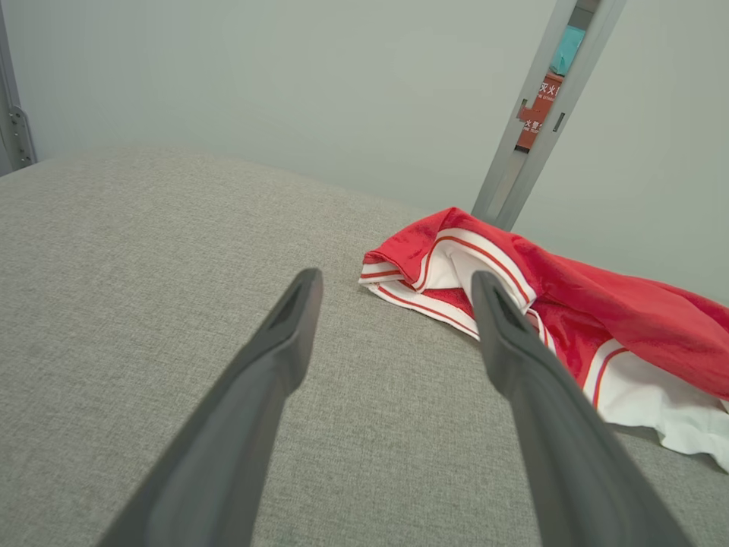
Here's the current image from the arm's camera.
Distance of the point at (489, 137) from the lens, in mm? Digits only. 686
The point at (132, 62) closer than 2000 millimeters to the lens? Yes.
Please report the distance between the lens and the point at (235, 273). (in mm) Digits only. 287
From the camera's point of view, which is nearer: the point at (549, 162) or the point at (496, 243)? point at (496, 243)
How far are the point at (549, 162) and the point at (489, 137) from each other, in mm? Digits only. 130
